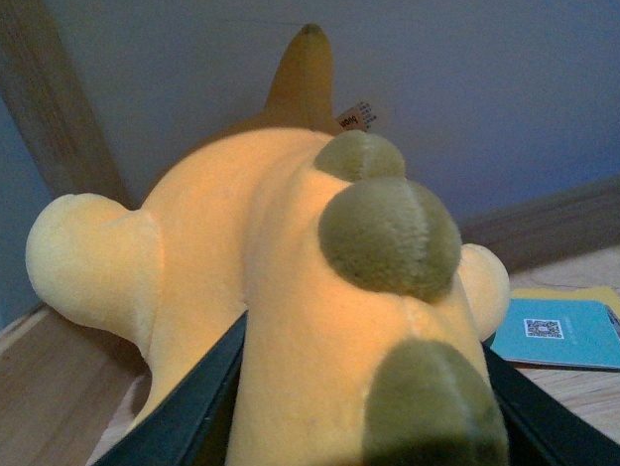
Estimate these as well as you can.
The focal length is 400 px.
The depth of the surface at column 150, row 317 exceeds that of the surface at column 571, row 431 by 7.2 cm.
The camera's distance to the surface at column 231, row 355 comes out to 7.6 cm.
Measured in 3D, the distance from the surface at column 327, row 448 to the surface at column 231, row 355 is 2.8 cm.
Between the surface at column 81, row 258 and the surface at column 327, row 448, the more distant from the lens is the surface at column 81, row 258.
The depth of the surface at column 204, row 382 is 7.0 cm.
